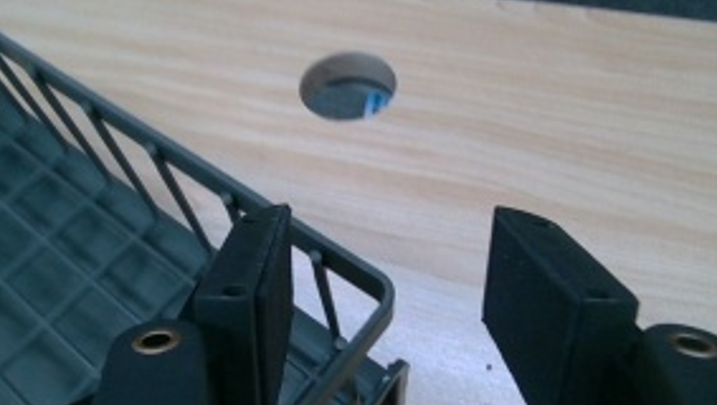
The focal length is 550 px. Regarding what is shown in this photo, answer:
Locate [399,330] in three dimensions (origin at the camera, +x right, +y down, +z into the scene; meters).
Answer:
(0.016, 0.050, 0.211)

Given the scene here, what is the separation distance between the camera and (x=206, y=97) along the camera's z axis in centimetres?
29.2

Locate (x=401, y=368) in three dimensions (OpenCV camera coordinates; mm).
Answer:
(13, 50, 165)

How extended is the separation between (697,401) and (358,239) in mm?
181

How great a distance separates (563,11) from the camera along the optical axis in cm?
30.7

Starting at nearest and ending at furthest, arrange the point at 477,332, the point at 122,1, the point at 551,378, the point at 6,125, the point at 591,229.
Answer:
the point at 551,378 < the point at 477,332 < the point at 591,229 < the point at 6,125 < the point at 122,1

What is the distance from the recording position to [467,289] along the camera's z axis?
219 millimetres

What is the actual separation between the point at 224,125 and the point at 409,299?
0.132 m

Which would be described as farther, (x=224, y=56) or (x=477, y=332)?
(x=224, y=56)

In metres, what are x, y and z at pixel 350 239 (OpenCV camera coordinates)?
(-0.003, 0.016, 0.236)

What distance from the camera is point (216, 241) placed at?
0.239 metres

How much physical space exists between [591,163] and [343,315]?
0.426 feet

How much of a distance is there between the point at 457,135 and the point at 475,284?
7.8cm

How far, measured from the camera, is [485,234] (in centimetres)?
23.3

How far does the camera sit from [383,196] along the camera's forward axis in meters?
0.247

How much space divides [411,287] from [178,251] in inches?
3.95

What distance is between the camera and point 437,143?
26.2cm

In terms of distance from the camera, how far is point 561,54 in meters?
0.289

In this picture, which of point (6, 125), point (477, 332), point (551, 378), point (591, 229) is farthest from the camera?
point (6, 125)

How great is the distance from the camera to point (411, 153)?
0.854 ft

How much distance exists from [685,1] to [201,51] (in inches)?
52.85

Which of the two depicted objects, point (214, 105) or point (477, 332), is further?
point (214, 105)

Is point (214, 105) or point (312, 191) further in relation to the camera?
point (214, 105)
